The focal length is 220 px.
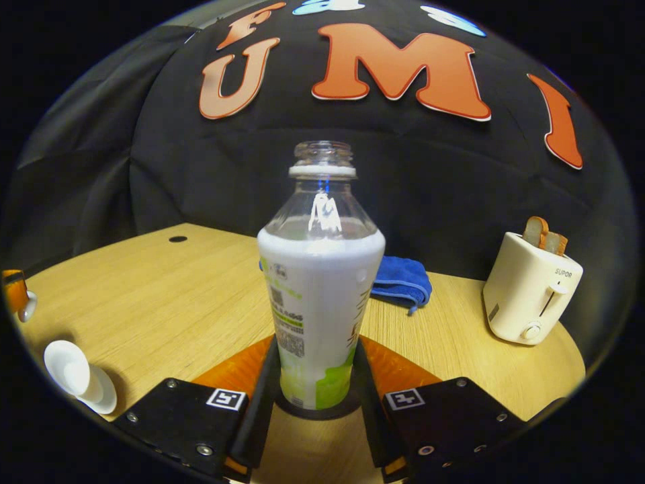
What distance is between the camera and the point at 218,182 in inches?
19.28

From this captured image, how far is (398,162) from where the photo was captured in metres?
0.352

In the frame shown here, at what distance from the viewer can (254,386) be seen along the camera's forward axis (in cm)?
8.2

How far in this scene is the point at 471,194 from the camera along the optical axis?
325mm

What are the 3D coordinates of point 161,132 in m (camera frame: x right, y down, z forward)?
(-0.471, -0.376, 0.428)

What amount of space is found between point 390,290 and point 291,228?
0.270m

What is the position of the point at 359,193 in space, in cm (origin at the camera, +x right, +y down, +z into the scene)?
(7.2, -10.4, 40.3)

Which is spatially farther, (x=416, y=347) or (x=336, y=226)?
(x=416, y=347)

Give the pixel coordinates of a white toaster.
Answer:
(529, 289)

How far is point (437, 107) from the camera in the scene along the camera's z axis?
278 mm

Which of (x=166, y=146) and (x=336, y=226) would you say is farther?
(x=166, y=146)

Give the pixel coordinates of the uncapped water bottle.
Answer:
(320, 281)

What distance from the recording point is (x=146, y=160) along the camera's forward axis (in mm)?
462

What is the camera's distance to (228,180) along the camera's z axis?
1.569 feet

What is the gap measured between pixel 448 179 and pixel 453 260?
18.8 cm

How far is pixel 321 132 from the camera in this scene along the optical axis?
14.88 inches

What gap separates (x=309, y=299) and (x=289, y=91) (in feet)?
1.542

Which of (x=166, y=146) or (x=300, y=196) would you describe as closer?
(x=300, y=196)

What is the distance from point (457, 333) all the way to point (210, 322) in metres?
0.347
